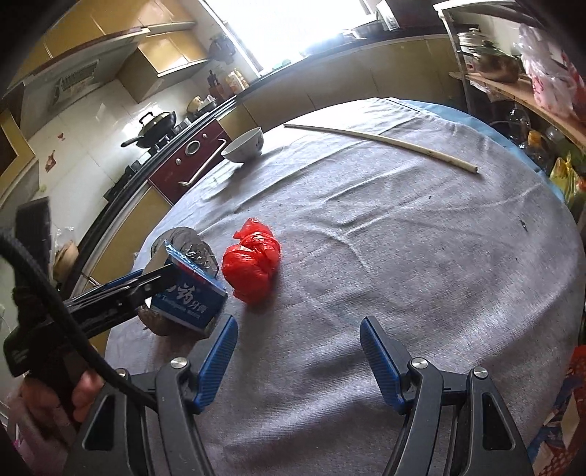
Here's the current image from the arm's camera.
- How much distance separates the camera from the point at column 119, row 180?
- 75.1 cm.
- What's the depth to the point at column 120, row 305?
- 10.6 cm.
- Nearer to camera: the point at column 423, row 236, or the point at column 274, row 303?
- The point at column 423, row 236.
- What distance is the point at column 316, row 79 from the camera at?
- 104.8 cm.
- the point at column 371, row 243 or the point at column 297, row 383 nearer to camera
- The point at column 297, row 383.
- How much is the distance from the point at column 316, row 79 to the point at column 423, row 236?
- 138.3 cm.
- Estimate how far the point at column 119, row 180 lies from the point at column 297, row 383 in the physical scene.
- 110.8 cm.
